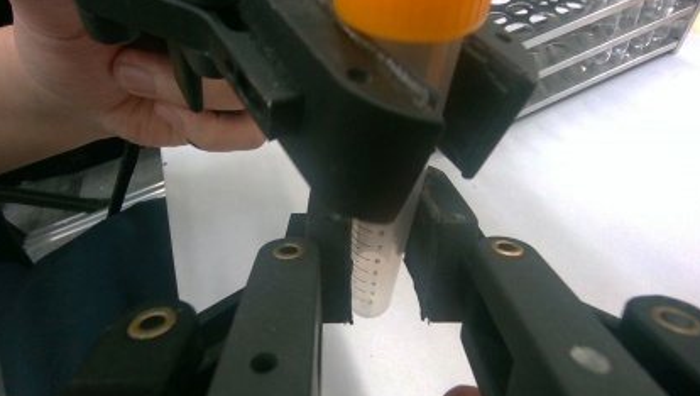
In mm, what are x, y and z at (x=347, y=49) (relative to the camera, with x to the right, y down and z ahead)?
(0, -23, 56)

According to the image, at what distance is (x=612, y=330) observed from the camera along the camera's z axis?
0.06 m

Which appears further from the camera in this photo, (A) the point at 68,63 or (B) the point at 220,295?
(B) the point at 220,295

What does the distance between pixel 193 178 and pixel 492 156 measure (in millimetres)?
242

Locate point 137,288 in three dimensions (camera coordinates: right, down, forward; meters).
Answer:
(-0.170, 0.073, 0.293)

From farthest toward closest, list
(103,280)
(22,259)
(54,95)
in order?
(22,259) > (103,280) > (54,95)

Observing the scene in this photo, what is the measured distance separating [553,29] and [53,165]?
61.22 inches

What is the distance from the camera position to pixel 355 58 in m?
0.06

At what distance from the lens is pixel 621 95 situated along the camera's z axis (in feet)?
0.97

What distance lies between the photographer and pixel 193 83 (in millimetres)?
106

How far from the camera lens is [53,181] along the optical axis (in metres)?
1.32

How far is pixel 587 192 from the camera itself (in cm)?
24.1

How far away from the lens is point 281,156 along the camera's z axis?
31.2cm

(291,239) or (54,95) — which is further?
(54,95)

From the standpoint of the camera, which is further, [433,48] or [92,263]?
[92,263]

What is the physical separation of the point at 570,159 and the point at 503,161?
0.05 meters

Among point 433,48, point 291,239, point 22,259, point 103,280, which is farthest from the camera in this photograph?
point 22,259

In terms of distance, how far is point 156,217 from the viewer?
0.35m

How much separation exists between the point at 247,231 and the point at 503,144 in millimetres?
202

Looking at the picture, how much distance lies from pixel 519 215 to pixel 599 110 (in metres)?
0.13

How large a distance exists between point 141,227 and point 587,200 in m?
0.36

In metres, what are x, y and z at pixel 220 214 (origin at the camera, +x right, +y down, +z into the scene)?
(-0.098, 0.012, 0.279)

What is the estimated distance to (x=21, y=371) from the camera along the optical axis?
0.25m
